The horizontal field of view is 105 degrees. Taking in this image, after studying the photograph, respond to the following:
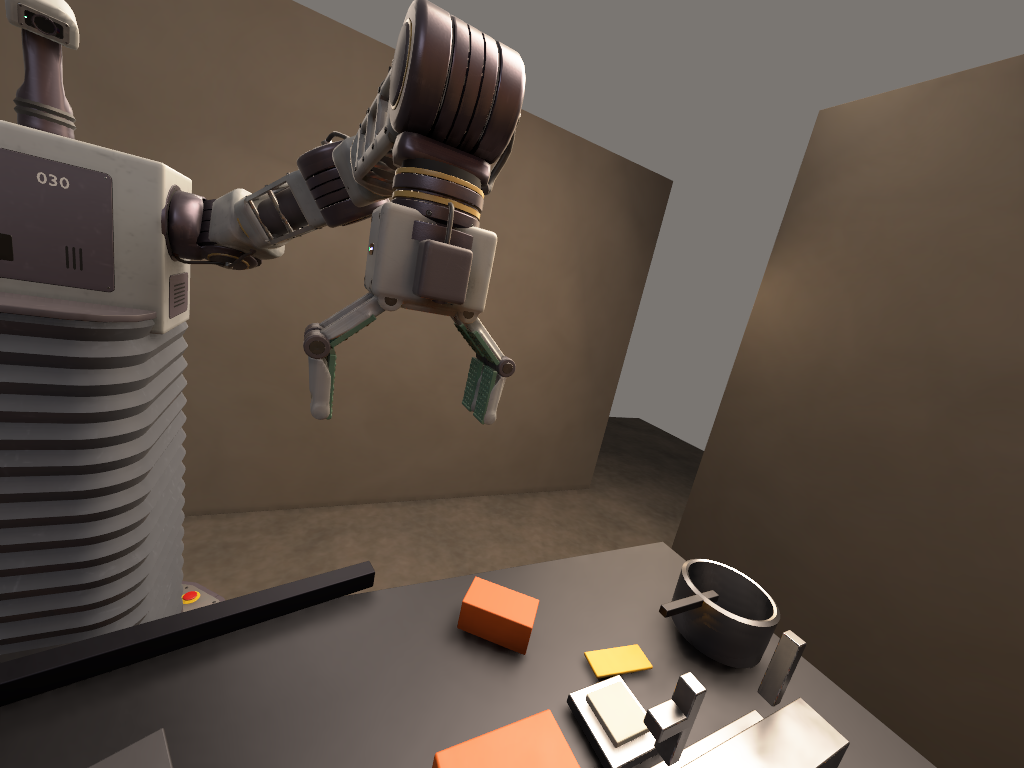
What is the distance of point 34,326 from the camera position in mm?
579

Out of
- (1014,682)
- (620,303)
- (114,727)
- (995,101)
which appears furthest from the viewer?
(620,303)

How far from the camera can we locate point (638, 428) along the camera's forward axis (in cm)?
493.9

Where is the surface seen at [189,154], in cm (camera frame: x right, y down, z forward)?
(-122.3, -87.0, 148.5)

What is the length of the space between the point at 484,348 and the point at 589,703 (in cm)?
49.1

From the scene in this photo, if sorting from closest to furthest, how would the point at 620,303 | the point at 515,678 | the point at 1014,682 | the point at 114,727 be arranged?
the point at 114,727, the point at 515,678, the point at 1014,682, the point at 620,303

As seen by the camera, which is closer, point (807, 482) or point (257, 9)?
point (257, 9)

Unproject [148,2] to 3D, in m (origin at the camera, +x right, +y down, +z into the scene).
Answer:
(-1.237, -1.298, 1.332)

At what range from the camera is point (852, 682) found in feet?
5.102

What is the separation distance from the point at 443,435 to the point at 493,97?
2151mm

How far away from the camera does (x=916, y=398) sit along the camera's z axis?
4.773 feet

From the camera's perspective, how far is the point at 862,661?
1533 millimetres

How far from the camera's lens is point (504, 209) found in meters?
2.077

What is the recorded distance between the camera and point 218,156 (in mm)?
1522

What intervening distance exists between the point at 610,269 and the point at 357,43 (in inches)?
66.05

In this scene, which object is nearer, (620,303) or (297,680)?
(297,680)

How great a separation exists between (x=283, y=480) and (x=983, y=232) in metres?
3.017

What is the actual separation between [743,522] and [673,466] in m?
1.929

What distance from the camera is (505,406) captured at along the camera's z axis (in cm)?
243.9

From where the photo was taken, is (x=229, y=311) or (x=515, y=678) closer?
(x=515, y=678)

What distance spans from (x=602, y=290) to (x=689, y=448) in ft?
9.391

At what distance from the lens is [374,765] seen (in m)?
0.413

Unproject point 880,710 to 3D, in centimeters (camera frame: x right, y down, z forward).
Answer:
(139.1, 123.2, 147.8)
